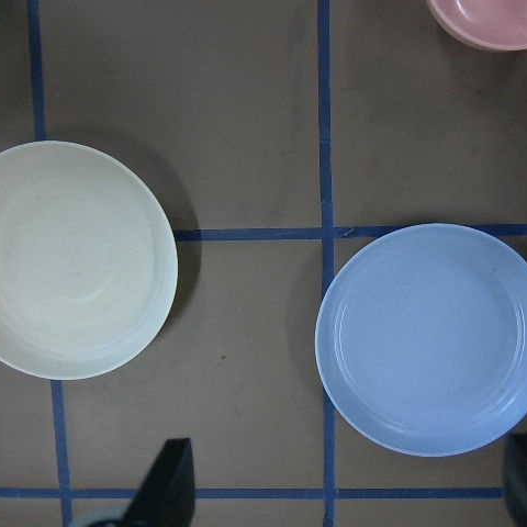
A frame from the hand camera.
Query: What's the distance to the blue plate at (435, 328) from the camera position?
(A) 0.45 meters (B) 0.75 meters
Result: A
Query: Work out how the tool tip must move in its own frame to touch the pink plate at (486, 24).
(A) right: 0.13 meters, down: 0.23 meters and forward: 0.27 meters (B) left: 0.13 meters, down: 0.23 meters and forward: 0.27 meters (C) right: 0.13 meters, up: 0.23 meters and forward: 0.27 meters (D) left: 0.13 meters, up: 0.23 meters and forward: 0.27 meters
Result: C
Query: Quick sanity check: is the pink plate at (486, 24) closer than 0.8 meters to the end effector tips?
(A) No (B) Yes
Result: B
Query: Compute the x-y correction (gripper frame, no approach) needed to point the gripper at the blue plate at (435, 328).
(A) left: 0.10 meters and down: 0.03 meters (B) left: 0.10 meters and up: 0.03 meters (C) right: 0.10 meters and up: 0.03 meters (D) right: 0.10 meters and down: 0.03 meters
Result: D
